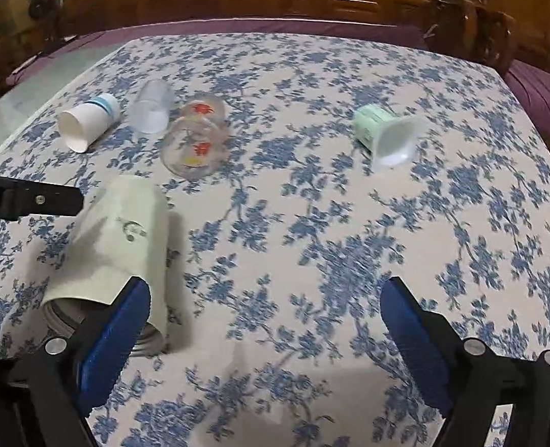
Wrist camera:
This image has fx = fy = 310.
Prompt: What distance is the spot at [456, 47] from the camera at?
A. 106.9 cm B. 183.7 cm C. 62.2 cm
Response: C.

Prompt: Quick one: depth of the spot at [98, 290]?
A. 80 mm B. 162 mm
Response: B.

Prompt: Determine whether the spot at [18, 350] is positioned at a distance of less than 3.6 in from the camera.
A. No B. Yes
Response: A.

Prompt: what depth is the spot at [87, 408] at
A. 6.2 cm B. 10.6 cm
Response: A.

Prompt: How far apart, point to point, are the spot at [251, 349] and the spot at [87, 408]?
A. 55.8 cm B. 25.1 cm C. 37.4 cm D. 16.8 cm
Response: D.

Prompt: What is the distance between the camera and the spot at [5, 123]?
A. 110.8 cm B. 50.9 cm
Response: B.

